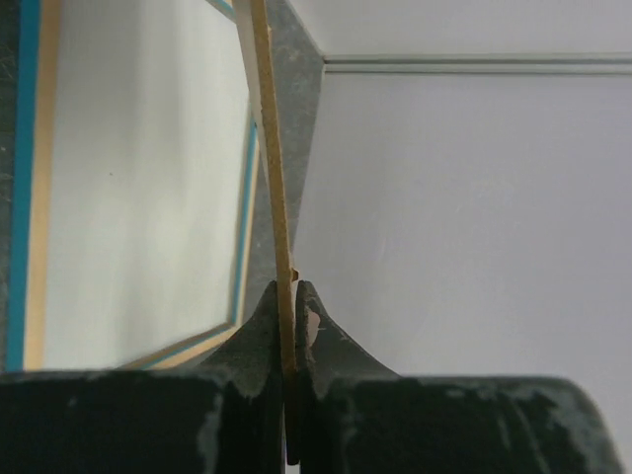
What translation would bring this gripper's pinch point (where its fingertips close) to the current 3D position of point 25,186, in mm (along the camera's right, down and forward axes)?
(-205, -57, 153)

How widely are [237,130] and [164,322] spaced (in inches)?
10.47

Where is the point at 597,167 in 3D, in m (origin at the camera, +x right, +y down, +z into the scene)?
(0.463, -0.115, 0.717)

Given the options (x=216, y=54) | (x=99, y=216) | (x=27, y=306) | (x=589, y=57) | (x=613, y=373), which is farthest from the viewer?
(x=589, y=57)

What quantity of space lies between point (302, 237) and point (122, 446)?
833 millimetres

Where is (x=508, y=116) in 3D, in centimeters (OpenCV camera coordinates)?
(34.0, -21.5, 76.9)

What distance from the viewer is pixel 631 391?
673 mm

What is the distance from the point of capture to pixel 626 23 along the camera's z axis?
63.8 cm

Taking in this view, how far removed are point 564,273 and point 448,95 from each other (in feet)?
1.222

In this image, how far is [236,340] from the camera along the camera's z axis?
93 millimetres

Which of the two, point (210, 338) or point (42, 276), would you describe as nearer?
point (42, 276)

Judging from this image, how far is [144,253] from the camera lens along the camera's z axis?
440 mm

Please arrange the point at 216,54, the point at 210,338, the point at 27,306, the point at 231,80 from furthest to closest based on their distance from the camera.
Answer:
1. the point at 210,338
2. the point at 231,80
3. the point at 216,54
4. the point at 27,306

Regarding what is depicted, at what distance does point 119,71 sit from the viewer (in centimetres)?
37.5

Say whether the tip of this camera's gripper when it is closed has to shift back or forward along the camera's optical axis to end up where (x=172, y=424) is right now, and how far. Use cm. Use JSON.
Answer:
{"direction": "back", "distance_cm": 11.7}

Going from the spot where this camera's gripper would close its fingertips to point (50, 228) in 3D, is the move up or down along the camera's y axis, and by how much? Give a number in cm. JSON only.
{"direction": "up", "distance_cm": 2.6}

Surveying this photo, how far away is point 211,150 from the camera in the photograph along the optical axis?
1.724 feet

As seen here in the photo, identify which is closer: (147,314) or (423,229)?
(147,314)

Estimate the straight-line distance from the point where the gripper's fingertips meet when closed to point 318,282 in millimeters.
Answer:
699

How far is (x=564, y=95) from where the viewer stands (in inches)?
29.24

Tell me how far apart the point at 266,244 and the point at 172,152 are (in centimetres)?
28.6

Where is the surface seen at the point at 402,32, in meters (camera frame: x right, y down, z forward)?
(0.148, -0.353, 0.739)

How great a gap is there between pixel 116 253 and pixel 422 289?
1.803ft

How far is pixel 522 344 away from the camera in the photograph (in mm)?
727

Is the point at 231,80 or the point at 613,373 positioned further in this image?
the point at 613,373

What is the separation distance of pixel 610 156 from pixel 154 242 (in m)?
0.717

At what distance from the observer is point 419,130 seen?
2.674 feet
